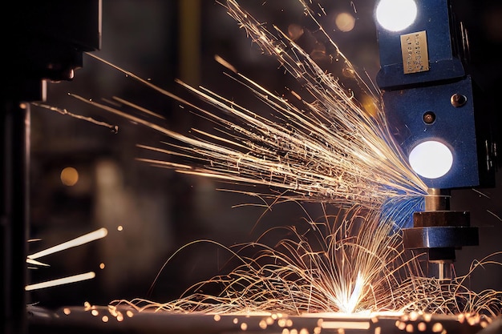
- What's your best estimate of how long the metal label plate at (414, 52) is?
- 41 mm
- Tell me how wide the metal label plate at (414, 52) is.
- 28 mm
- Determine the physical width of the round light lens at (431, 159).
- 45 mm
